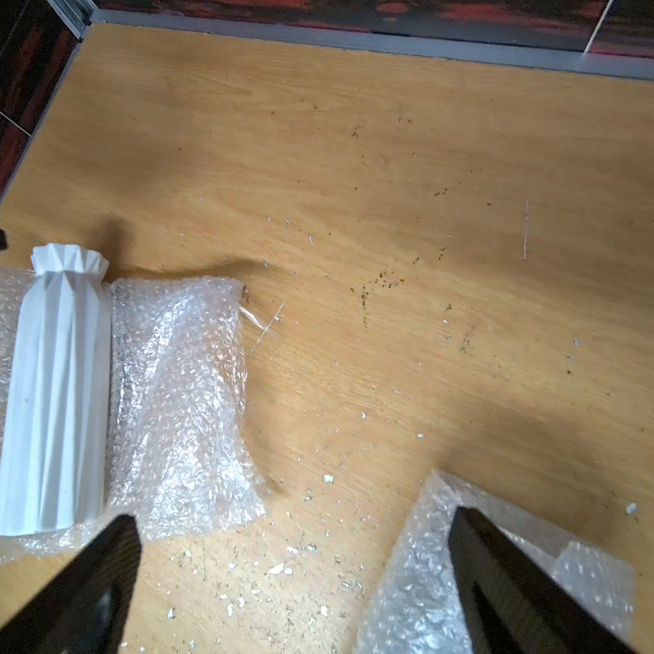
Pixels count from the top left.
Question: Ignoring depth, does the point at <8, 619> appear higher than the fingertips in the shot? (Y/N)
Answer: N

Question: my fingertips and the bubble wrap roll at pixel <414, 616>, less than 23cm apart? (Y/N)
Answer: Y

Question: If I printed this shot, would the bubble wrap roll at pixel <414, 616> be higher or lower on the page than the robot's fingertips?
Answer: lower

